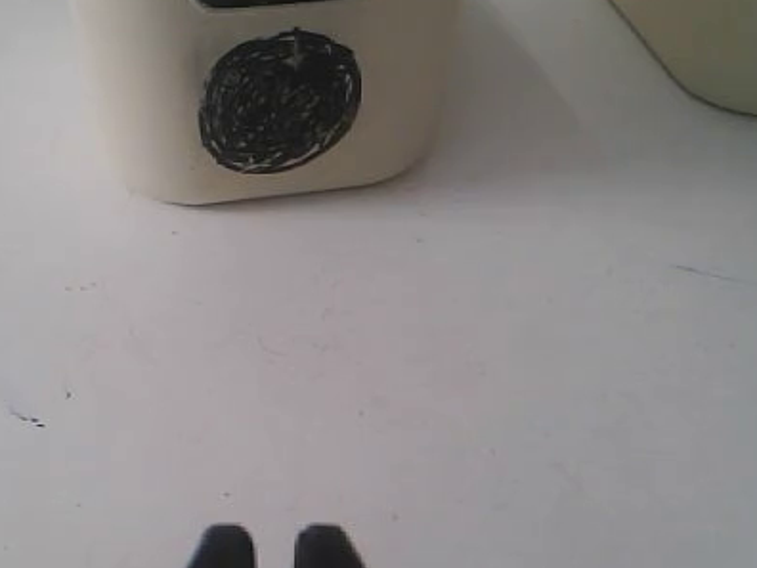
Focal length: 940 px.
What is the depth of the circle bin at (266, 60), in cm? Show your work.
Actual span ≈ 14.5 cm
Edges: (88, 65), (446, 65)
Span in pixels = 446 − 88 = 358 px
Distance = focal length × actual span / span in pixels = 940 × 14.5 / 358 = 38.1 cm
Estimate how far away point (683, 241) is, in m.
0.398
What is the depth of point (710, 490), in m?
0.298
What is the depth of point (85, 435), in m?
0.314
